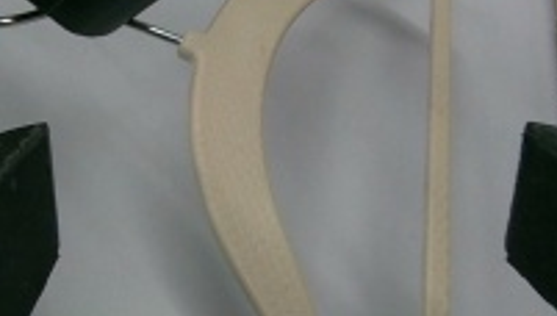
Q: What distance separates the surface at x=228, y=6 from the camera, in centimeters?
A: The surface at x=228, y=6 sits about 15.8 cm away.
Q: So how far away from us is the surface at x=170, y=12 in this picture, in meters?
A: The camera is 0.233 m from the surface at x=170, y=12.
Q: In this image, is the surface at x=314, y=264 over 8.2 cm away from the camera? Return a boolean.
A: true
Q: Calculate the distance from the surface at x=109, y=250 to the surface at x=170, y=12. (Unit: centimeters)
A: 10.4 cm or so.
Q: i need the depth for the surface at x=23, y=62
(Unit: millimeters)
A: 220 mm, roughly.
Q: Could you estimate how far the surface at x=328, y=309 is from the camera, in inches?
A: The camera is 6.4 in from the surface at x=328, y=309.
